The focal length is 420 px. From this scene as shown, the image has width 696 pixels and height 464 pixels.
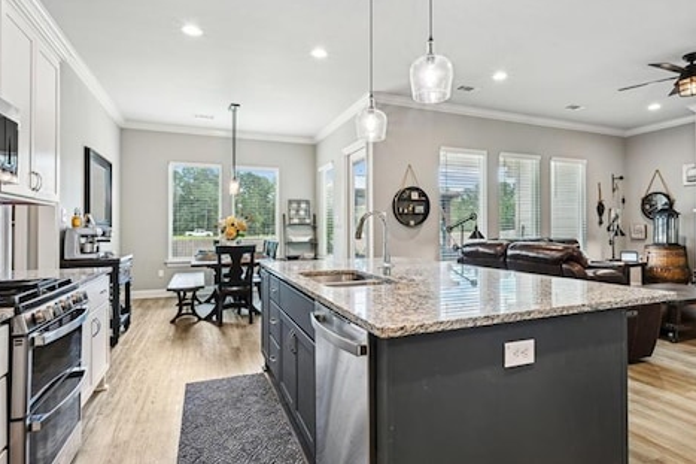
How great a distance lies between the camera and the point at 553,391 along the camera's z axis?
1.43 m

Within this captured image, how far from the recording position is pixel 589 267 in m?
3.85

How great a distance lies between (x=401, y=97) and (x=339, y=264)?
11.2 ft

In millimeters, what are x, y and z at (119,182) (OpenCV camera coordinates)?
(-3701, -802, 7172)

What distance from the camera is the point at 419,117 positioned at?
592cm

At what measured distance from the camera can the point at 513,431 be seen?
1.37 meters

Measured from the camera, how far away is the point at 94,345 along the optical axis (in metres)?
2.84

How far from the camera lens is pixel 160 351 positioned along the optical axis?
13.5 ft

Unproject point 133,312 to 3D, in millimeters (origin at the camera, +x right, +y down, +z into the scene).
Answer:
(-2958, 1121, 6051)

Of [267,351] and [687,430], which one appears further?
[267,351]

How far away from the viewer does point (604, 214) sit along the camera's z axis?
7.22 meters

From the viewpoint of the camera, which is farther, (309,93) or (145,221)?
(145,221)

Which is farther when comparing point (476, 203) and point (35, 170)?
point (476, 203)

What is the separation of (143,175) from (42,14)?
3.95m

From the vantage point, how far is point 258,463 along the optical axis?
2132 mm

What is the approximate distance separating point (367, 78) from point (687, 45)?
129 inches

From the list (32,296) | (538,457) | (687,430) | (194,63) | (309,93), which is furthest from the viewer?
(309,93)

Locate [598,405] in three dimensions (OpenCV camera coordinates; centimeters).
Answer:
(94, 64, 150)

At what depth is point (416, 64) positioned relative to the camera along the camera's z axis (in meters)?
2.41

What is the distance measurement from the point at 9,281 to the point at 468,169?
18.2 ft

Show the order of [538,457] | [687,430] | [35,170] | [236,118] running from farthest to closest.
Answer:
[236,118] > [35,170] > [687,430] > [538,457]

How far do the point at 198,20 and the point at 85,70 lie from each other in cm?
200

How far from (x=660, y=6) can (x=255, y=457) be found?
4.40 meters
